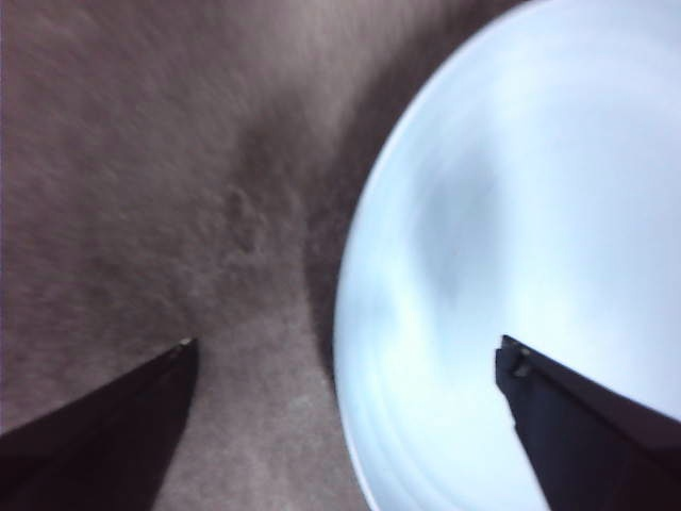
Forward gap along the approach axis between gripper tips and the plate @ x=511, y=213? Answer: approx. 4.7 centimeters
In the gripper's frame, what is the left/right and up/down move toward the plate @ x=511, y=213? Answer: 5.6 centimeters to the right and 2.7 centimeters up
